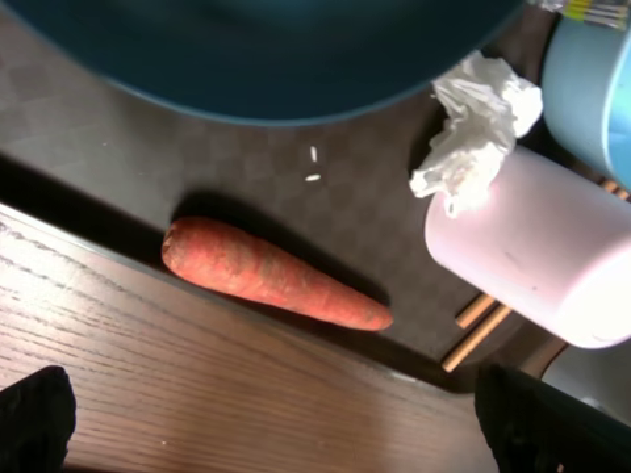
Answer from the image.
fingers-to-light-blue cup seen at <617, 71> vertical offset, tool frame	Up by 2.3 inches.
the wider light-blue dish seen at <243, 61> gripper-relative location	Left by 0.3 inches, then up by 2.5 inches, then forward by 3.3 inches.
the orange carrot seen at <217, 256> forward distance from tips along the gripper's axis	3.2 inches.
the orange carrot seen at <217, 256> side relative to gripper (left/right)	Left.
